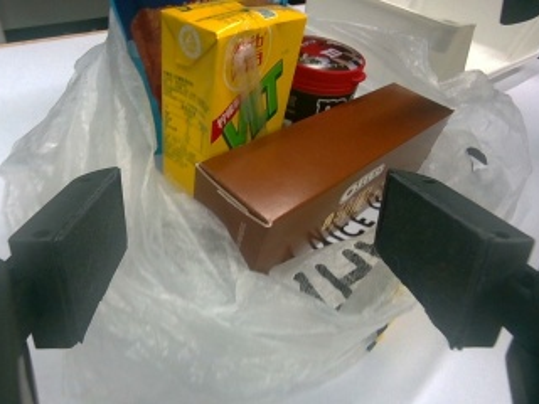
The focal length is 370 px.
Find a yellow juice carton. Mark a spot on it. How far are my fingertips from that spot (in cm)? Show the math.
Where the fingertips would meet: pixel (261, 209), depth ≈ 11.2 cm
Yellow juice carton: pixel (229, 41), depth ≈ 16.2 cm
Ahead = object depth - fingertip depth = 16.2 - 11.2 = 5.0 cm
Right of the fingertips ≈ -1.0 cm
Down from the fingertips ≈ -7.4 cm
Total distance = √(ahead² + right² + down²) = √(5.0² + (-1.0)² + (-7.4)²) = 9.0 cm
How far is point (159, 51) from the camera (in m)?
0.201
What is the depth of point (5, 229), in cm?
20.1
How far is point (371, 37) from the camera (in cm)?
29.1
